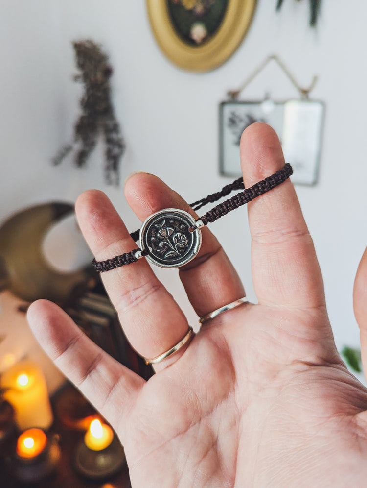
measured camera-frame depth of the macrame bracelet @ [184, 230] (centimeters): 15.1
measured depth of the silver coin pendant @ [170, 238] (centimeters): 15.1
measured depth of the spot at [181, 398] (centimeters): 14.3
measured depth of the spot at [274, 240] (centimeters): 14.2
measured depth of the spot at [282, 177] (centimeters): 13.9
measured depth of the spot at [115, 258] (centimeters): 14.6
